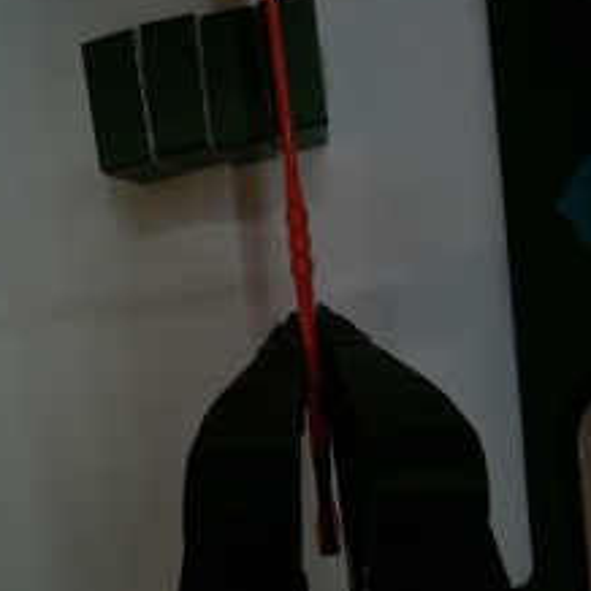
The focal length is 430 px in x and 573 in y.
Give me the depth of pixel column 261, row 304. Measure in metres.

~0.190 m.

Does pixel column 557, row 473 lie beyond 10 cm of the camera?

Yes.

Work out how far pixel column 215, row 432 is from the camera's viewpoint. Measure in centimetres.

~8.0 cm.

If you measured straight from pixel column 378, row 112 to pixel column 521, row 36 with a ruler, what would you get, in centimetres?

~6.3 cm.

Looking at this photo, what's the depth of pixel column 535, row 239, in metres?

~0.182 m.

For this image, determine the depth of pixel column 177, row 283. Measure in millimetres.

~191 mm.

